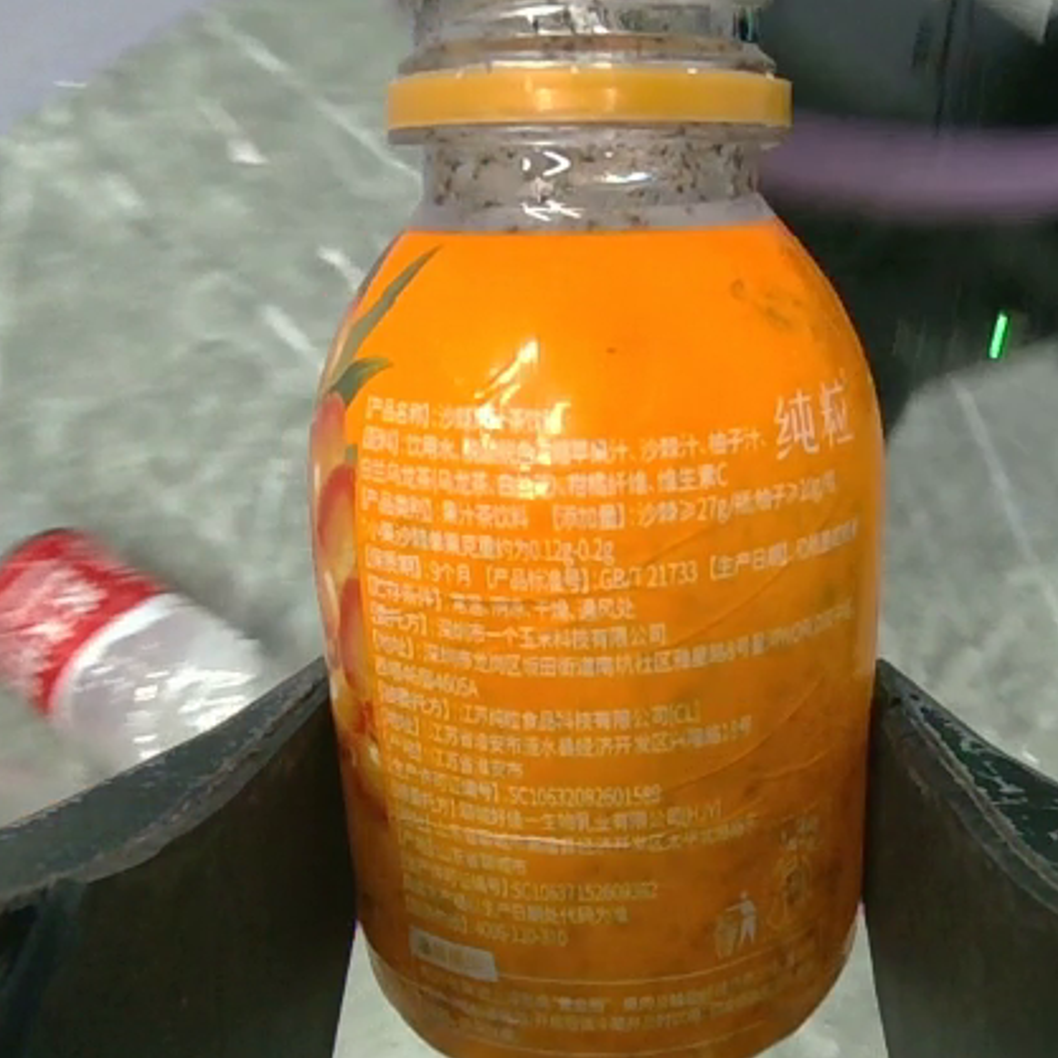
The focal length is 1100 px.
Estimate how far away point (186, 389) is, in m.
0.492
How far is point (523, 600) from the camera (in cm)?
9.7
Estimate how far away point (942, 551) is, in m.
0.476
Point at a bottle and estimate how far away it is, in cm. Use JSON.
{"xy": [602, 424], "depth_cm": 9.4}
